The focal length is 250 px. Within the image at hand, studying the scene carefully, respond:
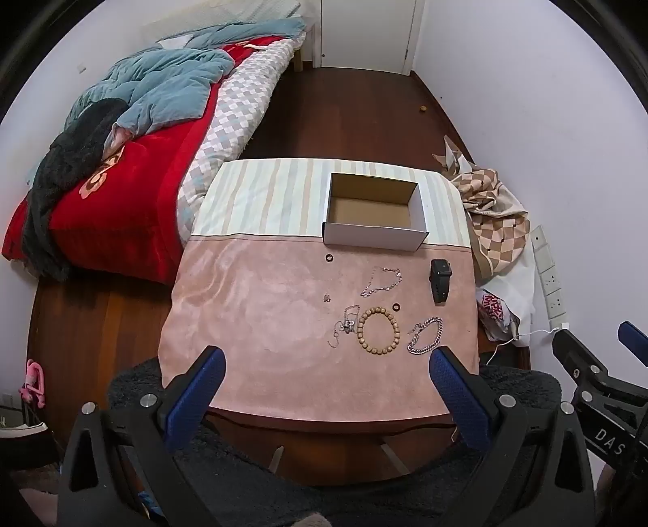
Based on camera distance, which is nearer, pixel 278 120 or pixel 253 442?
pixel 253 442

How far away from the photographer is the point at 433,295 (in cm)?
41.4

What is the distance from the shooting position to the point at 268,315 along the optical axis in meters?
0.399

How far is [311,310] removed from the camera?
40.5cm

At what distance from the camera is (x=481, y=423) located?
0.063 meters

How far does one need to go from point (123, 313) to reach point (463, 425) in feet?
3.862

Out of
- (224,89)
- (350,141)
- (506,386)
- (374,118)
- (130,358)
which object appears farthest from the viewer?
(374,118)

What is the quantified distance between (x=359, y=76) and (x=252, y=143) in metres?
1.303

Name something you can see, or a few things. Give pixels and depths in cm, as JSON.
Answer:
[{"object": "red blanket", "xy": [121, 211], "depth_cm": 44.3}, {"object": "small table", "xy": [242, 324], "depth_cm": 39.2}, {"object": "blue quilt", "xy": [161, 93], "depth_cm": 51.6}, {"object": "striped cloth", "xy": [259, 190], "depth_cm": 50.3}, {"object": "checked cover", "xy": [239, 106], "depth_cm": 63.8}]

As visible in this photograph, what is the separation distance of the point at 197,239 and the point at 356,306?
33.7 cm

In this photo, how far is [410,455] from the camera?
0.649 meters

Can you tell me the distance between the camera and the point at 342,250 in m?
0.450

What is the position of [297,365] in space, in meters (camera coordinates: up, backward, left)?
(-0.141, -0.369, 0.043)

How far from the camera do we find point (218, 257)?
43.8 cm

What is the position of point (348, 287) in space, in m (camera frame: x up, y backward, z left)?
(-0.021, -0.423, -0.039)

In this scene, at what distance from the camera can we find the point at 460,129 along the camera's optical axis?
3.876ft

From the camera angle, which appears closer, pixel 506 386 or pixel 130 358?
pixel 506 386

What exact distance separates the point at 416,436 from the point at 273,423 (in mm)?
609
